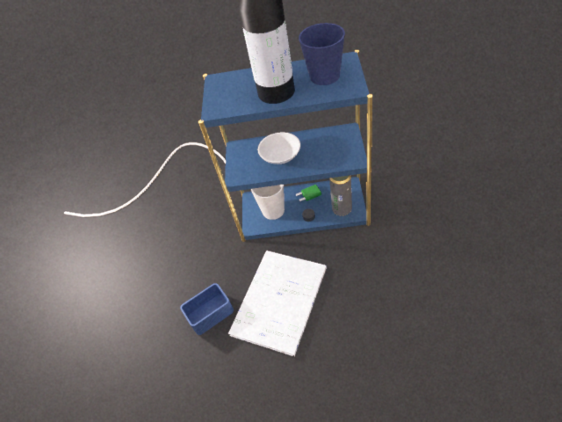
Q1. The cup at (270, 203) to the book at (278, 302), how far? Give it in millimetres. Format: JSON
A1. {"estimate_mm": 252}

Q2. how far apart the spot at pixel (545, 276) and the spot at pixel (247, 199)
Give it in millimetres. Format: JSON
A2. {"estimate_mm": 762}

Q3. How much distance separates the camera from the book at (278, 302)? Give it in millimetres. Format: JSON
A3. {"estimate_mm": 1056}

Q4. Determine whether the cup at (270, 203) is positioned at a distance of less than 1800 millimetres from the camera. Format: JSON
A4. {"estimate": true}

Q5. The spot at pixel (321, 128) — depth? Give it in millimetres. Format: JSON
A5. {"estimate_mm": 1115}

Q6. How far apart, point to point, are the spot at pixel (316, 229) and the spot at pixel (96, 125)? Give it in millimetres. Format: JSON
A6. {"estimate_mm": 950}

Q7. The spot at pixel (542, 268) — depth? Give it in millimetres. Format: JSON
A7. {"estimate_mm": 1028}

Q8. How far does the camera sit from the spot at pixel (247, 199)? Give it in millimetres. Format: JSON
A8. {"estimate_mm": 1269}

